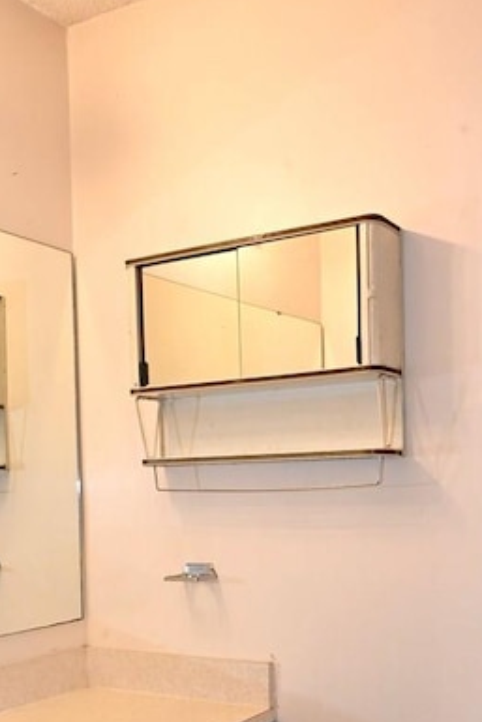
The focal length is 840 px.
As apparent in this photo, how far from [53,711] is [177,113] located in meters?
1.48

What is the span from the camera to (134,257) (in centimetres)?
224

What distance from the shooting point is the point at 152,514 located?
212 centimetres

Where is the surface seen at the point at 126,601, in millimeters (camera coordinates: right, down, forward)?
(-301, 632, 2138)

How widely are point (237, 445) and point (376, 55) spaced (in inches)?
34.9

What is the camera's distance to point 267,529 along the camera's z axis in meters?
1.95

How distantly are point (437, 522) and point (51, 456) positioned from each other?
101 centimetres

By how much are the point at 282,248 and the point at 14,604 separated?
1051 mm

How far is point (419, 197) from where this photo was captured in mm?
1874

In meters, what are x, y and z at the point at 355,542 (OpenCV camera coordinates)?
(0.26, 0.41, 1.82)

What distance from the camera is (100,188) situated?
7.68ft

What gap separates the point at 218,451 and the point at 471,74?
0.96 m

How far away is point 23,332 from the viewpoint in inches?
85.7

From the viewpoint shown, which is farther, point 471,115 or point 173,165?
point 173,165

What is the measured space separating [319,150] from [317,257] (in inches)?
11.7

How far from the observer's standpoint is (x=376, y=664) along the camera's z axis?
5.77ft

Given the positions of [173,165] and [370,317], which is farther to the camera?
[173,165]

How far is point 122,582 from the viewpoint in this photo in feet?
7.05

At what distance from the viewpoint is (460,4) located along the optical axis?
74.7 inches

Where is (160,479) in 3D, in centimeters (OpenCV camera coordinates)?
(-20, 31, 212)
